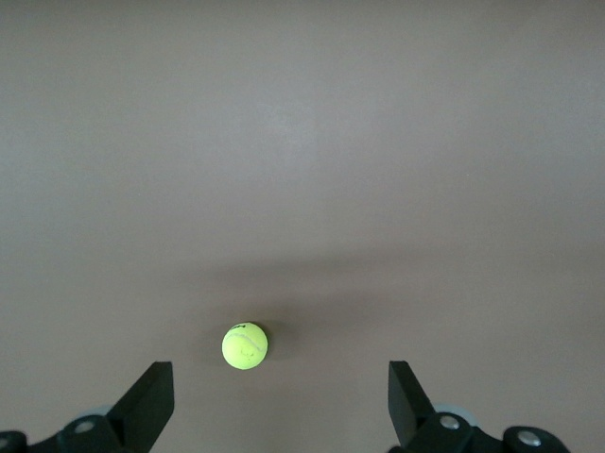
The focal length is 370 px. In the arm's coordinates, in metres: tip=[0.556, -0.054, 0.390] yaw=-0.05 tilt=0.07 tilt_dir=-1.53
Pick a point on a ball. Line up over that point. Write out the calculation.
Ball: at (243, 345)
Spot straight below the gripper: (297, 229)
Offset right in the picture ≈ -0.087 m
Offset up in the picture ≈ -0.172 m
Picture right, in the arm's axes = (cos(yaw), sin(yaw)) = (cos(-0.05), sin(-0.05)) = (0.999, -0.050)
Picture up, in the arm's axes = (-sin(yaw), cos(yaw)) = (0.050, 0.999)
Move = offset right × picture right + offset up × picture up = -0.087 × (0.999, -0.050) + (-0.172) × (0.050, 0.999) = (-0.096, -0.167) m
Goal = tip + move = (0.556, -0.054) + (-0.096, -0.167) = (0.460, -0.221) m
Length of the move = √((-0.096)² + (-0.167)²) = 0.193 m
Lined up to begin with (within 0.02 m)? 0.193 ≥ 0.02, so no
